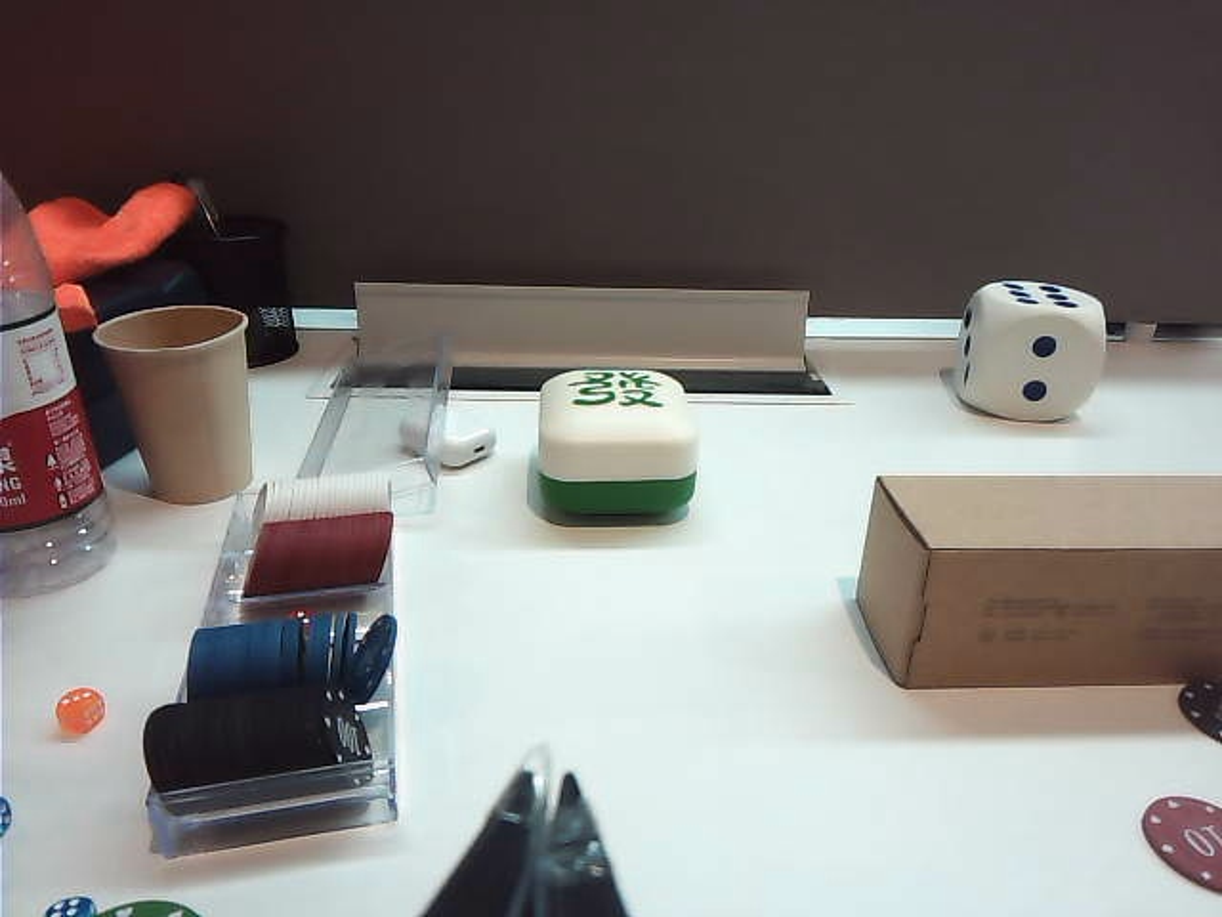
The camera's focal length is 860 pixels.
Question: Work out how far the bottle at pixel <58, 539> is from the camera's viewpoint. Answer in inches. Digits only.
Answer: 15.7

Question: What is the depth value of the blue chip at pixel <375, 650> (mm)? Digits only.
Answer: 320

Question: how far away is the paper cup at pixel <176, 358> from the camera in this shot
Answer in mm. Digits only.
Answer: 441

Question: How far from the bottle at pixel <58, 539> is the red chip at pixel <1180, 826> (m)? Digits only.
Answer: 0.471

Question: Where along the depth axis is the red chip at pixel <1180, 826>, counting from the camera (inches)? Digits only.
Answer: 11.8

